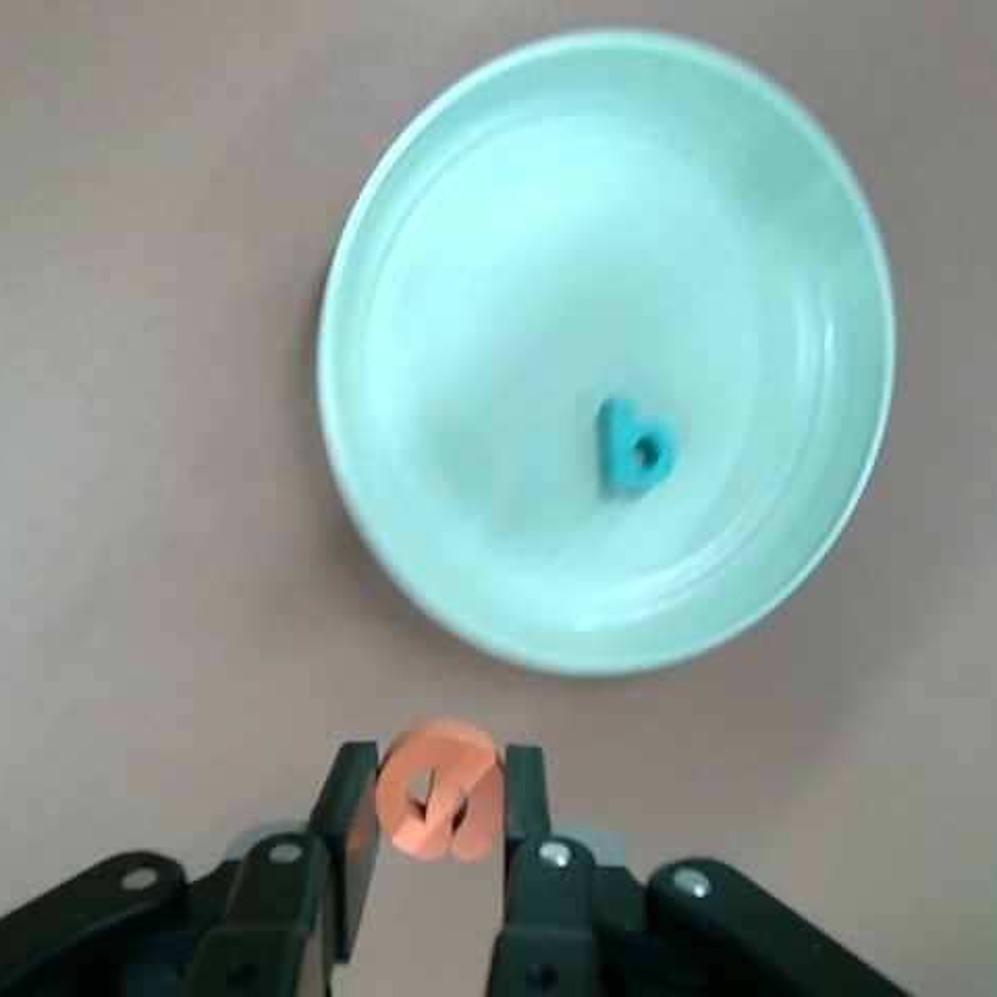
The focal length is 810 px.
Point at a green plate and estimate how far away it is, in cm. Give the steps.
Location: (613, 219)
Endpoints: (522, 661), (691, 41)
Apparent size = sqrt((691 - 522)^2 + (661 - 41)^2) = 643 px
True size ≈ 20.1 cm
Distance from the camera = focal length * true size / apparent size = 810 * 20.1 / 643 = 25.3 cm
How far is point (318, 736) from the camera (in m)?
0.274
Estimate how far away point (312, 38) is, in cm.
24.0
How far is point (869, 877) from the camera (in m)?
0.352
